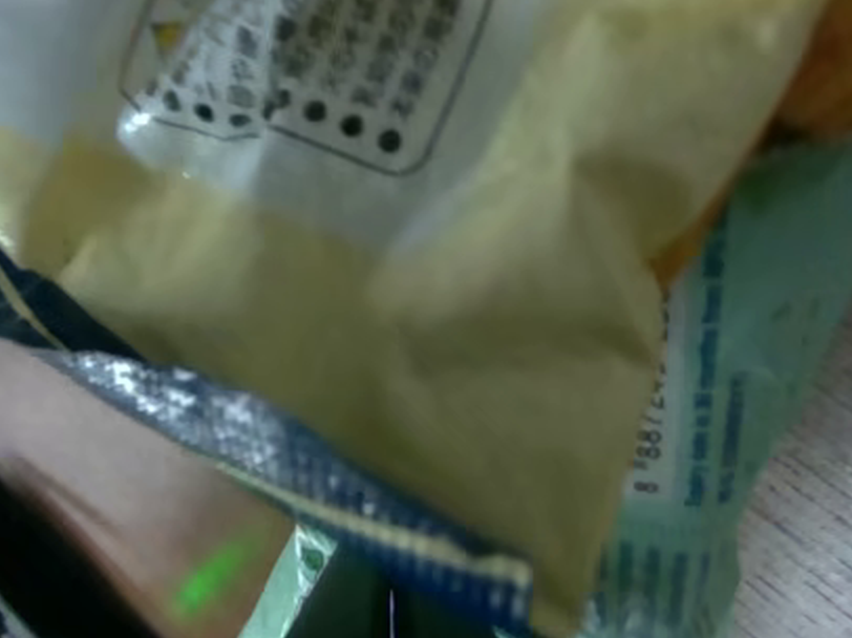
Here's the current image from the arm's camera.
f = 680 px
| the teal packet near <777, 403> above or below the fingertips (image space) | above |
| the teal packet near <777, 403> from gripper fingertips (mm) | 53 |
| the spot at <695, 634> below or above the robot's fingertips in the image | below |
